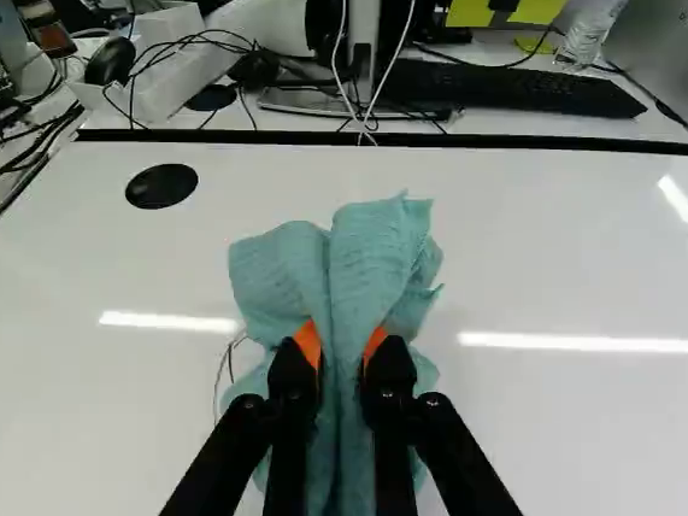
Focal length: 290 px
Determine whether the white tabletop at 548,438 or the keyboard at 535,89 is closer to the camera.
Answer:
The white tabletop.
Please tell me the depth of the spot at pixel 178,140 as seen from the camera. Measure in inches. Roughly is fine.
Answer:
Roughly 18 inches.
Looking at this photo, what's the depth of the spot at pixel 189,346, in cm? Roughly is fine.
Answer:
Roughly 24 centimetres.
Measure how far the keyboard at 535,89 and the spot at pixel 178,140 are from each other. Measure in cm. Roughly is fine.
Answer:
Roughly 56 centimetres.
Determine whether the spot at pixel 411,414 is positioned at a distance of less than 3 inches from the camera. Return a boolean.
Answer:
False
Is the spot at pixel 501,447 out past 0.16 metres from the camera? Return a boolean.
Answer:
True
